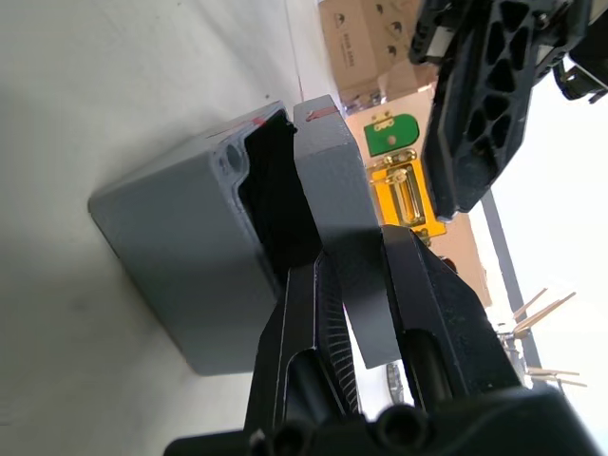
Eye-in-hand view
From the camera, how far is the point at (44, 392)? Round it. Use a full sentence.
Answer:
The depth of the point at (44, 392) is 8 cm.
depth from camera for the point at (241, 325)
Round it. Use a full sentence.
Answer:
From where the picture was taken, the point at (241, 325) is about 11 cm away.
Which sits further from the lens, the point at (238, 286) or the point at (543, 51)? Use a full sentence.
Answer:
Looking at the point at (543, 51) and the point at (238, 286), the one further back is the point at (543, 51).
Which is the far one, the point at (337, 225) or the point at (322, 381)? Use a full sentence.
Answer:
Of the point at (337, 225) and the point at (322, 381), the one with the larger depth is the point at (337, 225).
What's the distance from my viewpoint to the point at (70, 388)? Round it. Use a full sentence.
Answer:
The camera sees the point at (70, 388) at a depth of 8 cm.
